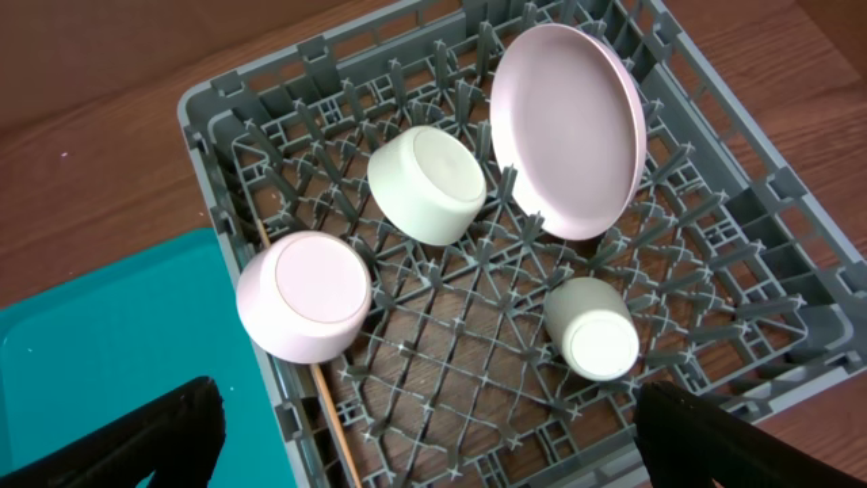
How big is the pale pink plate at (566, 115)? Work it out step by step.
Actual size ≈ 17.7 cm
Edge pixels: (568, 26), (568, 239)
Size in pixels = 239 − 26 = 213 px
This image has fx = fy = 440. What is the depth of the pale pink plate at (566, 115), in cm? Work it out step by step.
Depth = focal length × actual size / size in pixels = 440 × 17.7 / 213 = 36.6 cm
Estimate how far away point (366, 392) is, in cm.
44.5
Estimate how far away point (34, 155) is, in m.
0.553
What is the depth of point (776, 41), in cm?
53.0
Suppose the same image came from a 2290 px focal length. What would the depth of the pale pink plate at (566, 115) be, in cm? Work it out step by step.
Depth = focal length × actual size / size in pixels = 2290 × 17.7 / 213 = 190.3 cm
